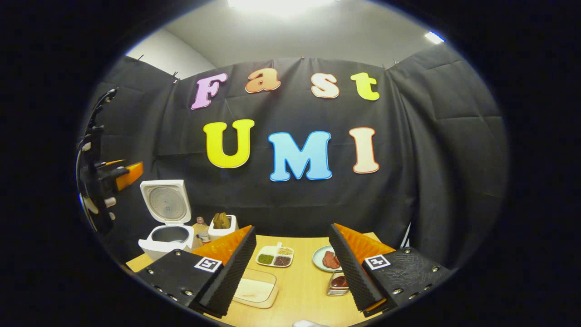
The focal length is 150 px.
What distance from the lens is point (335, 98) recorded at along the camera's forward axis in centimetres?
81.2

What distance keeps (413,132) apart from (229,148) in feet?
3.743

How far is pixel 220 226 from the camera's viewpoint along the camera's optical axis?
510 mm

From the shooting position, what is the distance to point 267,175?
80.2 centimetres

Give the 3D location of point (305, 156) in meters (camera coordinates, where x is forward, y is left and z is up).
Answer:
(0.805, -0.073, 0.065)

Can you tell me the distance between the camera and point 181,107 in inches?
30.03

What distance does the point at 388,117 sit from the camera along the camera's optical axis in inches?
31.07

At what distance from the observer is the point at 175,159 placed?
0.757 meters

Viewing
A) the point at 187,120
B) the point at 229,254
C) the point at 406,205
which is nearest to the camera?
the point at 229,254

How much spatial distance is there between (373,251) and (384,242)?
968mm

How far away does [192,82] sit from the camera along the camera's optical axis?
774 mm

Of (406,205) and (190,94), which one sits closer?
(406,205)

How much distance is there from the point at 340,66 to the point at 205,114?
1041 millimetres

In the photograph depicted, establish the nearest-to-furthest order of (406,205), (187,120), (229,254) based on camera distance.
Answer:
1. (229,254)
2. (406,205)
3. (187,120)

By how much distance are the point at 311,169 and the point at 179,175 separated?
2.813ft

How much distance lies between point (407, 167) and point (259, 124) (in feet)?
3.096

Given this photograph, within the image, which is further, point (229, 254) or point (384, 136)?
point (384, 136)

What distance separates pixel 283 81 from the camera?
80.3 centimetres

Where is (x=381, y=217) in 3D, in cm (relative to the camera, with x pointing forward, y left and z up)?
(74.8, -55.5, -35.9)

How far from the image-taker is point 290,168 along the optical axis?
808mm

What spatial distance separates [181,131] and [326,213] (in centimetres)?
112.3

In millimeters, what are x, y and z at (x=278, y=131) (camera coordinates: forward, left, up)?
(797, 76, 227)
